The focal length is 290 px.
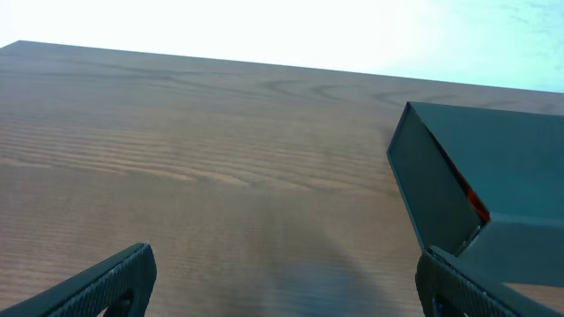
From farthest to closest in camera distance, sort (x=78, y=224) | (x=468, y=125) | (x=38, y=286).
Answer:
(x=468, y=125), (x=78, y=224), (x=38, y=286)

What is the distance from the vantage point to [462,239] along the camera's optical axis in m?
0.225

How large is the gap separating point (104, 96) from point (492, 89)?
2.444 ft

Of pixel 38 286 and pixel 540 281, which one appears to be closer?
pixel 38 286

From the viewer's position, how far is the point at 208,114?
43.0 cm

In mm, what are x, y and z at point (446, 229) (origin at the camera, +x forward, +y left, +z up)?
(246, -139, -61)

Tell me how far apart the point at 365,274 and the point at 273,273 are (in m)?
0.082

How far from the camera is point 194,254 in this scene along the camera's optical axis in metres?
0.256

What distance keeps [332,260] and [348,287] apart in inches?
1.08

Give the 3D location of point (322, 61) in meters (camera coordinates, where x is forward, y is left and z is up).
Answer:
(0.604, -0.078, 0.207)

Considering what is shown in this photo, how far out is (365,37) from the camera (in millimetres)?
575

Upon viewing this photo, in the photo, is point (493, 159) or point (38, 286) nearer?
point (38, 286)

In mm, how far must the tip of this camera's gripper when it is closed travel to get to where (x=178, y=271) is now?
184

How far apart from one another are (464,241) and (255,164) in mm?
230

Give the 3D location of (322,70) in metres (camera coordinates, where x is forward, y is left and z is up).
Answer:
(0.598, -0.079, 0.186)

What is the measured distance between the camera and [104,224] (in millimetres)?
271

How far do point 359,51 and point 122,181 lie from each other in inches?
19.74

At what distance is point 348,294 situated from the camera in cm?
24.1

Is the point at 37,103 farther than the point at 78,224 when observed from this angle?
Yes

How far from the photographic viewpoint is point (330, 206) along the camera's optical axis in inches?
12.34

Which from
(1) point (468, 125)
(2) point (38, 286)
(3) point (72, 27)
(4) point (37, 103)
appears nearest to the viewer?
(2) point (38, 286)

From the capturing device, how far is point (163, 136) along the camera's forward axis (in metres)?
0.381

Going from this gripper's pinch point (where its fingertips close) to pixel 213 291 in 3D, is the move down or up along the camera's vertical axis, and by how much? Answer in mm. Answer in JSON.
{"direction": "down", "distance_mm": 75}

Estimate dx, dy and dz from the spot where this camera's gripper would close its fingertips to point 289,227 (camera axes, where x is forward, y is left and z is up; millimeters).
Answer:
(193, -5, -35)

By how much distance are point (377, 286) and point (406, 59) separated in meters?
0.507

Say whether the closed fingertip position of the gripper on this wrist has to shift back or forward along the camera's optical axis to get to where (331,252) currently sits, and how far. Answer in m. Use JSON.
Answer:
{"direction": "forward", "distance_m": 0.175}

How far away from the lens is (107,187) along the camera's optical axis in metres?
0.305
